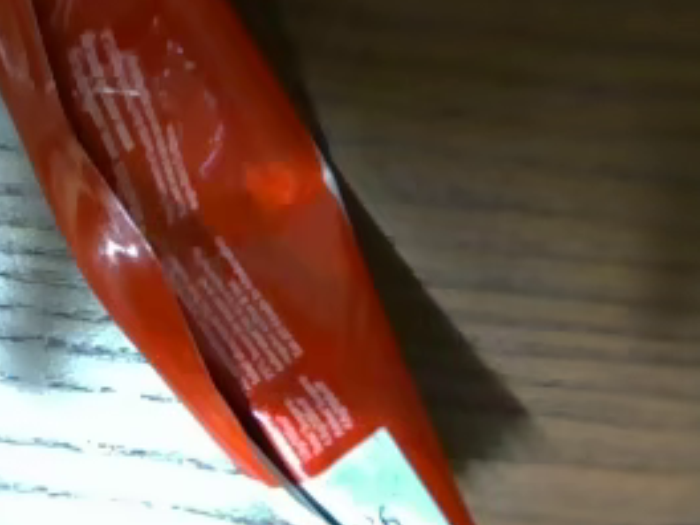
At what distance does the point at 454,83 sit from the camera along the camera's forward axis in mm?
104

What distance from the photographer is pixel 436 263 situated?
11.2 centimetres

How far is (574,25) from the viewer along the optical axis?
0.103m

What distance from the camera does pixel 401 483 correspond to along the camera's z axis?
106 mm

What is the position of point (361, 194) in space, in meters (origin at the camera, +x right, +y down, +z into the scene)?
(0.001, -0.008, 0.108)

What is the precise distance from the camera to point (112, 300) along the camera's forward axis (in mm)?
94

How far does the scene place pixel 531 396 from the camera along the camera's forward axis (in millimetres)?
121

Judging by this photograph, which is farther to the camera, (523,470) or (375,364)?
(523,470)

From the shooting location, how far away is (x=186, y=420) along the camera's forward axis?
0.384 ft

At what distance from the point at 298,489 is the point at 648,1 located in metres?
0.071

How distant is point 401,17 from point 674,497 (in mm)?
82

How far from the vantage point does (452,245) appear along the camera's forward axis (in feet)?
0.366

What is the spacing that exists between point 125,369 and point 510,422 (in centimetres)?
5.4

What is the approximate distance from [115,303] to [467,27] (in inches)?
2.02

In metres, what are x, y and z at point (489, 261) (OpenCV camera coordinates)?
(0.018, 0.000, 0.113)

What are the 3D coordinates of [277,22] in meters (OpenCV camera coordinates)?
(-0.009, -0.027, 0.099)

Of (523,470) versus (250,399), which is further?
(523,470)

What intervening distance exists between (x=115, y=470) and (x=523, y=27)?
0.261 ft

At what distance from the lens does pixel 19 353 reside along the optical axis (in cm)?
11.1

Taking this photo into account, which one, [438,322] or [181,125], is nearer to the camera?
[181,125]

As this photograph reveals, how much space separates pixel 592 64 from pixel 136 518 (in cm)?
8.7
